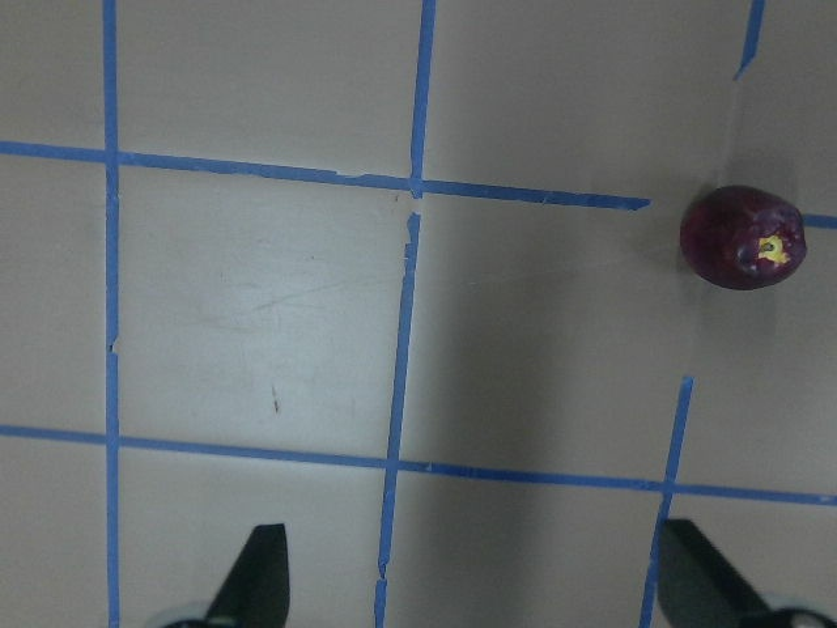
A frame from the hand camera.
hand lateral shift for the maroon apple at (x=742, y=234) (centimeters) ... right: 20
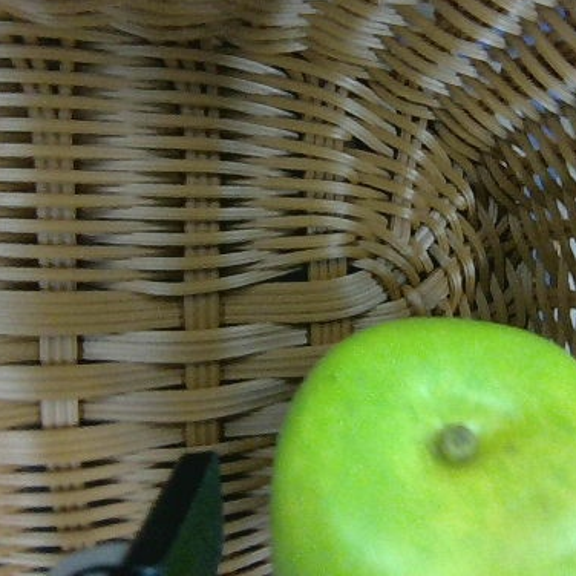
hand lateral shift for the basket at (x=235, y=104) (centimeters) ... left: 5
